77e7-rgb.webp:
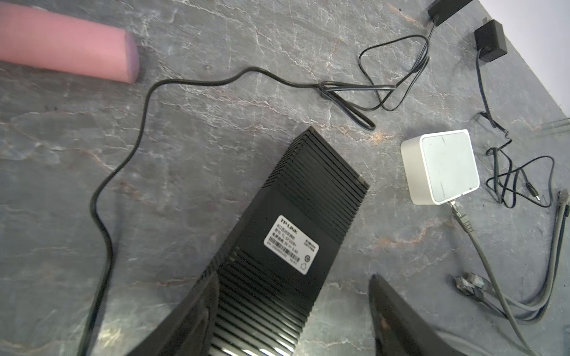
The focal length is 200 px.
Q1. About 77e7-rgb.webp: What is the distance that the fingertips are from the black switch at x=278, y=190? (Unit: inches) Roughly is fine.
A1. Around 2 inches.

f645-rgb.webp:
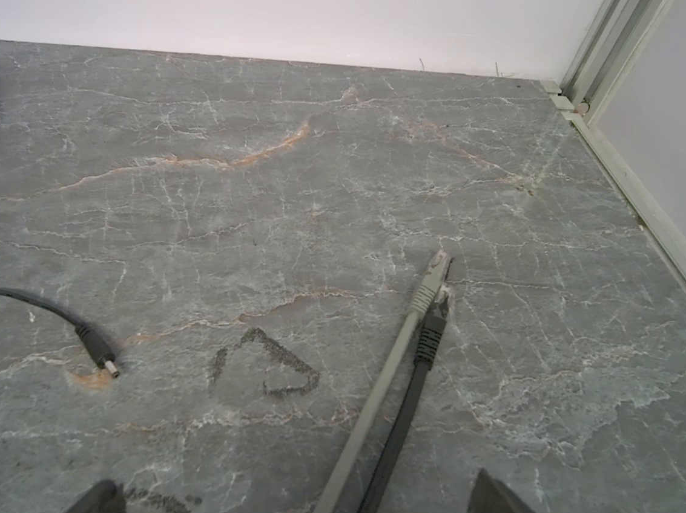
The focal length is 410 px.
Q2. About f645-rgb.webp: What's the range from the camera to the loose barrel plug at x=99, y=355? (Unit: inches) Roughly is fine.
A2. Around 7 inches.

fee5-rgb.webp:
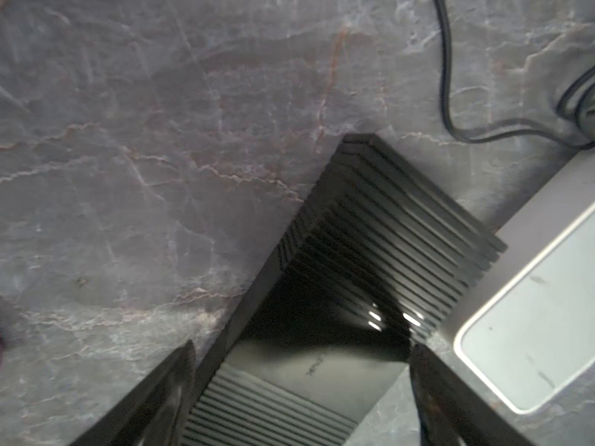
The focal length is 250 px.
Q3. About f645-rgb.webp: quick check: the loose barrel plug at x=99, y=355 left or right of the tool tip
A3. Left.

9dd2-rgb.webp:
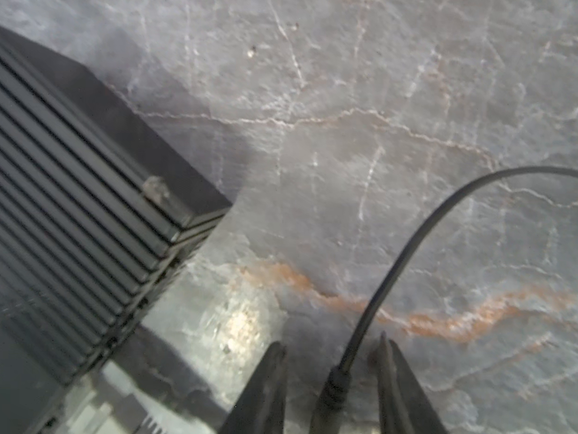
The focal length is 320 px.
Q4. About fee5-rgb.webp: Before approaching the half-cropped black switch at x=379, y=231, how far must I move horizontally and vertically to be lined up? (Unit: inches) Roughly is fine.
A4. Right: 1 inch, up: 2 inches.

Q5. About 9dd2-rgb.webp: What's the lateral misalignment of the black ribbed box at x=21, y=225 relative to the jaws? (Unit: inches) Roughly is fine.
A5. Left: 3 inches.

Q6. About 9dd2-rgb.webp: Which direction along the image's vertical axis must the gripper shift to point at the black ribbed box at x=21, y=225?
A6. Up.

